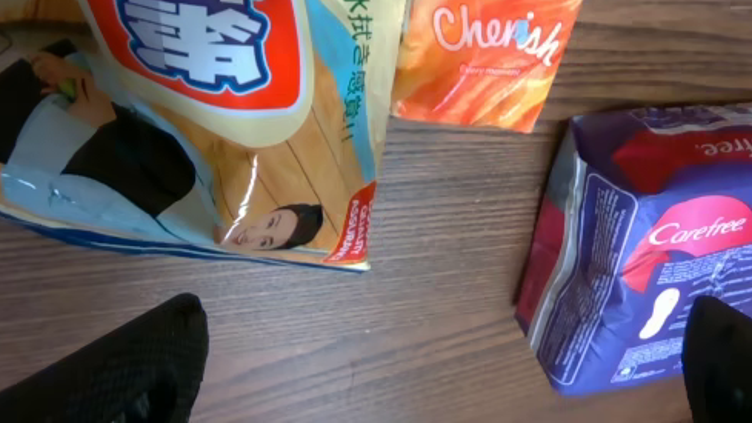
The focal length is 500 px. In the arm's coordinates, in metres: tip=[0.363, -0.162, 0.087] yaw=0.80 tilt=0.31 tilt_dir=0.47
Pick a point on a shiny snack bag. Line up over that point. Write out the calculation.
Shiny snack bag: pixel (206, 53)
Going straight down, the gripper lands at: (376, 166)
Error right in the image ~ -0.034 m
Error up in the image ~ 0.045 m
Image right, in the arm's axes = (cos(yaw), sin(yaw)) = (cos(0.80), sin(0.80)) = (0.697, 0.717)
Image up, in the arm's axes = (-sin(yaw), cos(yaw)) = (-0.717, 0.697)
Move = error right * image right + error up * image up = -0.034 * (0.697, 0.717) + 0.045 * (-0.717, 0.697) = (-0.056, 0.007) m
Goal = tip + move = (0.363, -0.162) + (-0.056, 0.007) = (0.307, -0.155) m
Distance to move = sqrt((-0.056)**2 + 0.007**2) = 0.056 m
Lined up already (within 0.02 m)? 0.056 >= 0.02, so no
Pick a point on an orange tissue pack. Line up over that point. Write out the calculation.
Orange tissue pack: pixel (505, 0)
Going straight down, the gripper lands at: (376, 166)
Error right in the image ~ 0.039 m
Error up in the image ~ 0.041 m
Image right, in the arm's axes = (cos(yaw), sin(yaw)) = (cos(0.80), sin(0.80)) = (0.697, 0.717)
Image up, in the arm's axes = (-sin(yaw), cos(yaw)) = (-0.717, 0.697)
Move = error right * image right + error up * image up = 0.039 * (0.697, 0.717) + 0.041 * (-0.717, 0.697) = (-0.002, 0.057) m
Goal = tip + move = (0.363, -0.162) + (-0.002, 0.057) = (0.361, -0.105) m
Distance to move = sqrt((-0.002)**2 + 0.057**2) = 0.057 m
Lined up already (within 0.02 m)? 0.057 >= 0.02, so no
